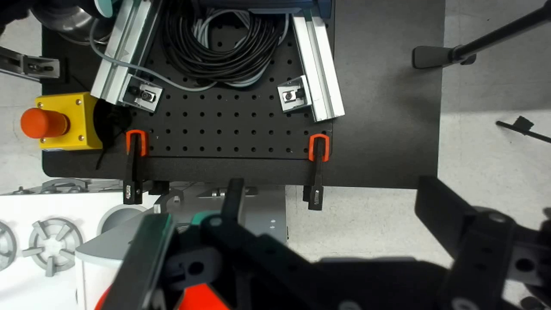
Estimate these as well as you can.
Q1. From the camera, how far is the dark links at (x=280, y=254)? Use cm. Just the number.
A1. 9.0

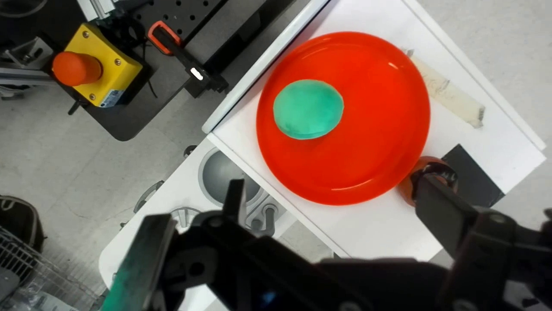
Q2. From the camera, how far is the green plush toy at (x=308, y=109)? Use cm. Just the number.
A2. 29.2

